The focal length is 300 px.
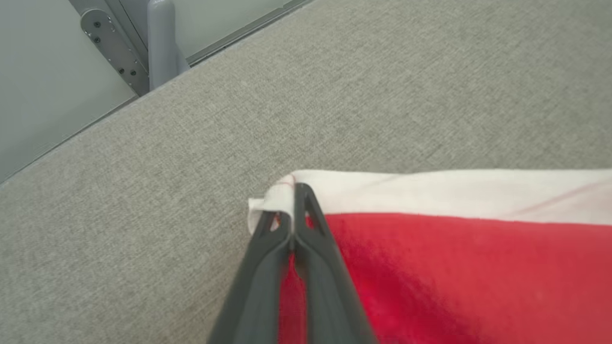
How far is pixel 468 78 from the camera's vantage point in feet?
0.536

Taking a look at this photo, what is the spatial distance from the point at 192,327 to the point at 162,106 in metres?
0.113

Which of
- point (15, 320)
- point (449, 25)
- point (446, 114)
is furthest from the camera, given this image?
point (449, 25)

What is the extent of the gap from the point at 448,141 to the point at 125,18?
0.427m

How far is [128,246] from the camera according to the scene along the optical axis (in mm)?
118

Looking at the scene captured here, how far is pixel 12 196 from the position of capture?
13.1cm

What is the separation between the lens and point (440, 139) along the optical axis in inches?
5.72

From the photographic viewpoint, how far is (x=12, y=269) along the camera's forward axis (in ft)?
0.368

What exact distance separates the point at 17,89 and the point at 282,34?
378 mm

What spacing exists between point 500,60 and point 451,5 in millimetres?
51

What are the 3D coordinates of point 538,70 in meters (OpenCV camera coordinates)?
(0.129, -0.056, 0.168)

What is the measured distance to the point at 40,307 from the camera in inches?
4.15

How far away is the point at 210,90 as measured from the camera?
0.526ft

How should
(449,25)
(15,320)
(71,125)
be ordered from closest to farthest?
(15,320)
(449,25)
(71,125)

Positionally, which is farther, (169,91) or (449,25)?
(449,25)

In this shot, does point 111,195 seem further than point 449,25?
No

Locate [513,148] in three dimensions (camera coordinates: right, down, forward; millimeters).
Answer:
(98, -11, 145)

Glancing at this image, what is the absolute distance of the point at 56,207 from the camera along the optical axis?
0.127 metres

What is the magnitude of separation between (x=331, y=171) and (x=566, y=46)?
0.549 feet

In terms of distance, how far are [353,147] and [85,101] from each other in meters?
0.452

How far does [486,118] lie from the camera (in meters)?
0.152

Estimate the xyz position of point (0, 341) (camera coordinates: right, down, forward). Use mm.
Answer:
(-120, 67, 99)
